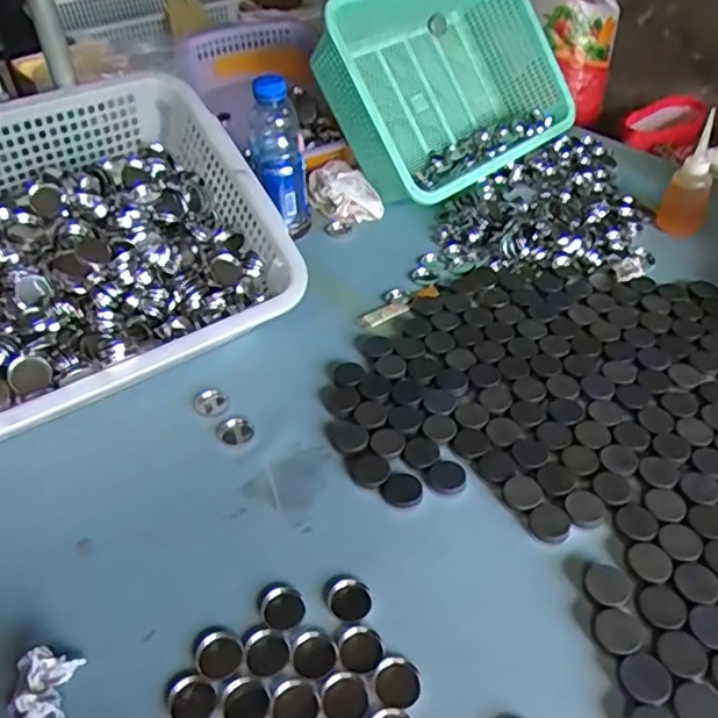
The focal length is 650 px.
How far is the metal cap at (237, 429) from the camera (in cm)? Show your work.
Endpoints: (216, 432), (254, 432)
Physical size: about 3.8 cm
Apparent size = 254 - 216 = 38 px
Depth = focal length * physical size / apparent size = 650 * 3.8 / 38 = 65.0 cm
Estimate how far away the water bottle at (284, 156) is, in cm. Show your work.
Endpoints: (273, 74), (292, 238)
Physical size: about 21.6 cm
Apparent size = sqrt((292 - 273)^2 + (238 - 74)^2) = 165 px
Depth = focal length * physical size / apparent size = 650 * 21.6 / 165 = 85.1 cm
